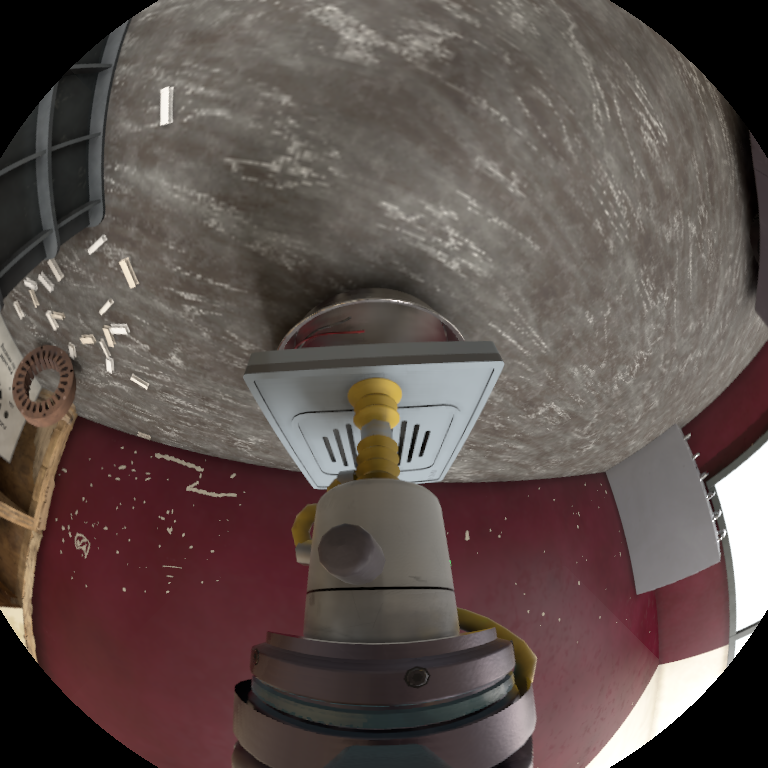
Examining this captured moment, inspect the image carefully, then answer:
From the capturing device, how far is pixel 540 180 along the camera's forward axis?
11.8 cm

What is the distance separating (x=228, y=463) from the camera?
39.5 centimetres

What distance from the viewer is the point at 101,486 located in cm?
24.6

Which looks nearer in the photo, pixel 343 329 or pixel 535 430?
pixel 343 329

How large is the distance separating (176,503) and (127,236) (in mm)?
388

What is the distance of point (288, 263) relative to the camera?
16.1 centimetres

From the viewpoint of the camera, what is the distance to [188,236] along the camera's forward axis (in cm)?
12.9

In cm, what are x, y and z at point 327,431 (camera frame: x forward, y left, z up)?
(14.7, 3.2, -2.7)

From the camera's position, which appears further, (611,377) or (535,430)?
(535,430)

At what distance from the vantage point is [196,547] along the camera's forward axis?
0.937 ft

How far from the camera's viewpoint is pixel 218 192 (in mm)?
113

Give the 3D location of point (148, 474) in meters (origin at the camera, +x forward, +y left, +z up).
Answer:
(0.309, 0.396, -0.152)

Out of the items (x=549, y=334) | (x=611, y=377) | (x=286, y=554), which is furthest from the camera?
(x=286, y=554)

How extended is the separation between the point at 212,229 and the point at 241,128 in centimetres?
7.0

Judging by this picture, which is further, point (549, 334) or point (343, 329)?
point (549, 334)

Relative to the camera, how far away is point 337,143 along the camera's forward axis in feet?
0.341

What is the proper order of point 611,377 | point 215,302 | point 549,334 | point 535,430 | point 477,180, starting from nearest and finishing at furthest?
point 477,180 < point 215,302 < point 549,334 < point 611,377 < point 535,430

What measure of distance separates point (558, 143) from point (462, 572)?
24.65 inches

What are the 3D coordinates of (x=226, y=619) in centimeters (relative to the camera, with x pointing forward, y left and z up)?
(23.5, 23.1, -34.5)

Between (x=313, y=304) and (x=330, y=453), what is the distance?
4.30 inches

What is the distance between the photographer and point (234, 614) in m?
0.246

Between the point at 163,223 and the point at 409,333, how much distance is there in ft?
0.674

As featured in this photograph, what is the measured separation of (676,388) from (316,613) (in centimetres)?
79.4
